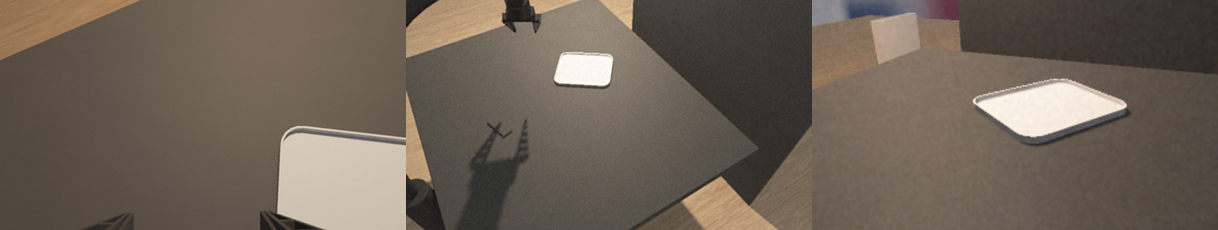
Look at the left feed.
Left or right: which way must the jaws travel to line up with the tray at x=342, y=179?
Right.
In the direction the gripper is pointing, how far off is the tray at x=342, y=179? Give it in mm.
187 millimeters.
